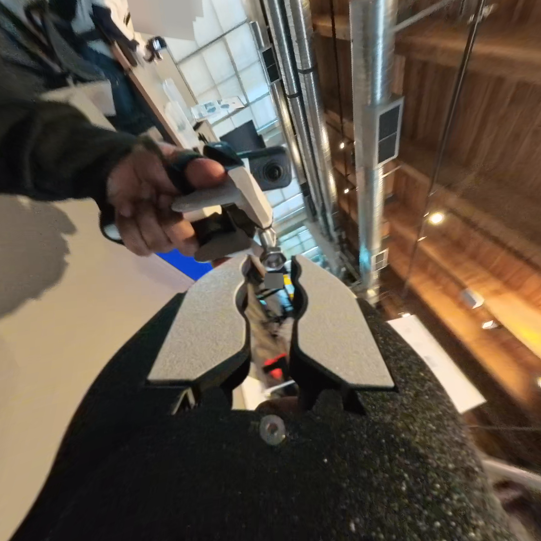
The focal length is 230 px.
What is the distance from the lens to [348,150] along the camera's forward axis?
4.623 metres

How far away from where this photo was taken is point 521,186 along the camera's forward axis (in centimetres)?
225.7

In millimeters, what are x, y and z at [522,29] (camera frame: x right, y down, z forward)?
(1865, -1781, 1679)

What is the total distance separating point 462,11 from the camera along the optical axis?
6.594ft

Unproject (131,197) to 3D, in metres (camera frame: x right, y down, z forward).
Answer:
(-0.118, -0.062, 0.192)

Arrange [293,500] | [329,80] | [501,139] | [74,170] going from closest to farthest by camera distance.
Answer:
[293,500] → [74,170] → [501,139] → [329,80]

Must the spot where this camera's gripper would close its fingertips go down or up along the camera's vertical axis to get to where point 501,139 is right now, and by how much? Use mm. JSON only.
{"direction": "up", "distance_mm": 1268}

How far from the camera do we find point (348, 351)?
70 mm

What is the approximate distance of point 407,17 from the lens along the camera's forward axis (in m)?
2.370

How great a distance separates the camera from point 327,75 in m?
4.381

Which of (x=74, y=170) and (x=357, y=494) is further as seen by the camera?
(x=74, y=170)

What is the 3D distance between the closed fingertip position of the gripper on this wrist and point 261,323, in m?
4.576

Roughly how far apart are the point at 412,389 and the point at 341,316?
0.096ft

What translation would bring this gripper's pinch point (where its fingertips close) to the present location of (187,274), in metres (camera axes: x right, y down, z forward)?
(-0.219, 0.021, 0.459)

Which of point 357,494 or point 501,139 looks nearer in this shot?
point 357,494

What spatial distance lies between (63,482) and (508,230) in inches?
125.53

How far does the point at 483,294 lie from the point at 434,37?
2961 mm

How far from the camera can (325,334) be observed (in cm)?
7.5

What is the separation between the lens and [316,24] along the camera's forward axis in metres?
3.624

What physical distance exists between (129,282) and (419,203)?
4.519 m

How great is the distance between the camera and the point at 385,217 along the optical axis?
429.6cm

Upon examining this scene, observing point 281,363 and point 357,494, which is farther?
point 281,363

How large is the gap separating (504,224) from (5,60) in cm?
411.6

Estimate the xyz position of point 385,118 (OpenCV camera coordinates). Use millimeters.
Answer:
(1251, -1653, 2473)

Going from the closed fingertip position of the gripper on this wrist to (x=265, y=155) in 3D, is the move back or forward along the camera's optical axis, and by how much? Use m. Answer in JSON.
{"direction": "forward", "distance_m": 0.105}

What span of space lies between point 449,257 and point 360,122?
2.388 m

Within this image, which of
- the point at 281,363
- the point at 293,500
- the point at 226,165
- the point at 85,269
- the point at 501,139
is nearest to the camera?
the point at 293,500
